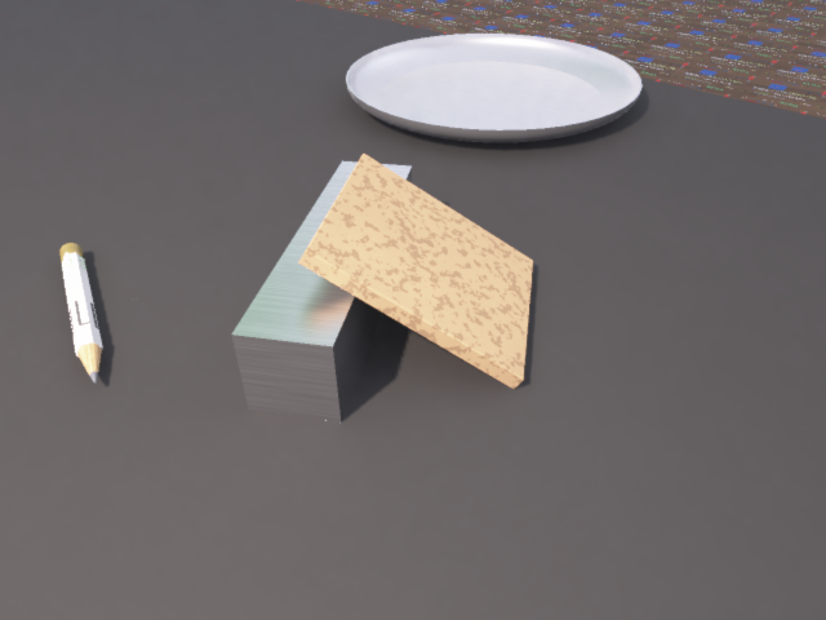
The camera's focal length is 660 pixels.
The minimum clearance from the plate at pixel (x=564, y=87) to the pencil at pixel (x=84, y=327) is 20.5 cm.
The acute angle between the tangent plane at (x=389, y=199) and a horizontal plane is 31 deg.
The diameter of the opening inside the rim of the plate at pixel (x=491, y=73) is 21.3 cm.
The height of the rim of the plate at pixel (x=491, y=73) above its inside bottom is 1.7 cm.
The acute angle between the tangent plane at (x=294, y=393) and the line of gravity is 0 deg.
